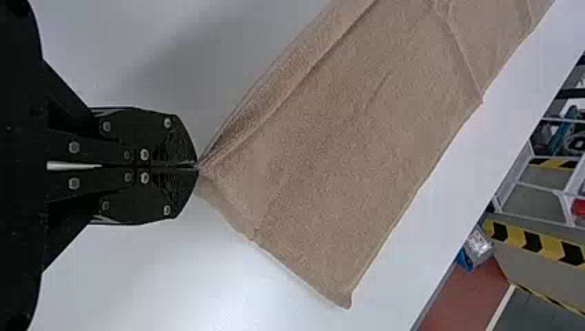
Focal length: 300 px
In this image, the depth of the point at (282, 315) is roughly 35 cm.
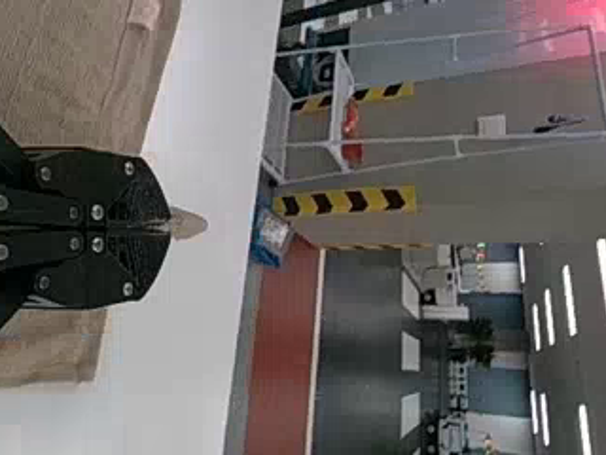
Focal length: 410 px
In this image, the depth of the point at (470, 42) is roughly 207 cm.
